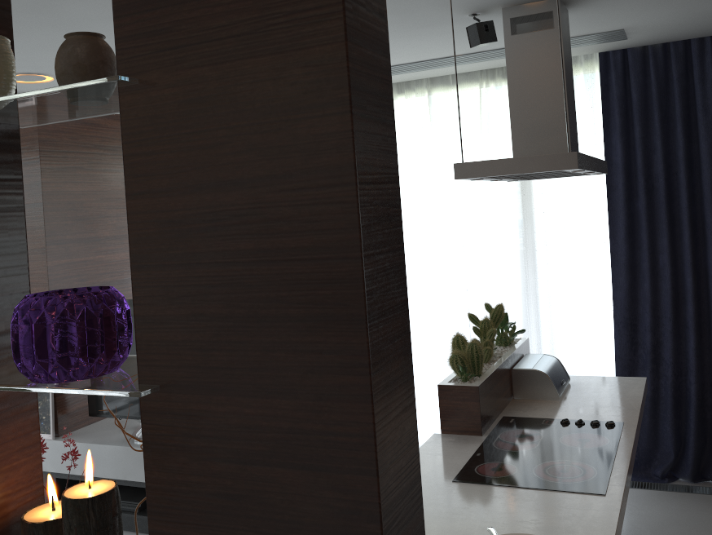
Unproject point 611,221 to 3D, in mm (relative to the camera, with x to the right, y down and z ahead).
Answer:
(1538, -277, 4303)

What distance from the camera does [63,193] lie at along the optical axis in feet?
14.5

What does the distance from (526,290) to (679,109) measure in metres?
1.41

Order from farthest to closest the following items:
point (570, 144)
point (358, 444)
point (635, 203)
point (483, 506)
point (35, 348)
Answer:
point (635, 203) → point (570, 144) → point (483, 506) → point (35, 348) → point (358, 444)

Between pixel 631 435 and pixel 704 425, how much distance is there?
5.58ft

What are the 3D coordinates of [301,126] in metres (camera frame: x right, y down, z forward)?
(-0.05, -0.13, 0.68)

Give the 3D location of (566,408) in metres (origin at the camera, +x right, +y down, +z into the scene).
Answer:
(0.95, 0.63, 3.29)

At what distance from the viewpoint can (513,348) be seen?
12.0 feet

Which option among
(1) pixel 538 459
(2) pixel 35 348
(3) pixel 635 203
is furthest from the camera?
(3) pixel 635 203

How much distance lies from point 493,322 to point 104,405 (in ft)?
7.96

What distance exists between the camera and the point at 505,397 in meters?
3.38

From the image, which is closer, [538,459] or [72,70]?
[72,70]

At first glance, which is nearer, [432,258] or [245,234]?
[245,234]

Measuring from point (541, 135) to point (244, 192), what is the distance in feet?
8.37

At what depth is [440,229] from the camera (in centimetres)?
485

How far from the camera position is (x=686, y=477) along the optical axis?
426 centimetres

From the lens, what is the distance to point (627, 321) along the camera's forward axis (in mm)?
4323

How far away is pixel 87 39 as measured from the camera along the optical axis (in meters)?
0.83

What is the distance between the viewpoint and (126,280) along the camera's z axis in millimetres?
4917

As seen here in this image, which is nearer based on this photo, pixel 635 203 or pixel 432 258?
pixel 635 203

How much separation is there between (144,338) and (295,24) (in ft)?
1.20

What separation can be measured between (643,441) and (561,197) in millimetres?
1530

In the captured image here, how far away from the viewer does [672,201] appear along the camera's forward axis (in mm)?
4172
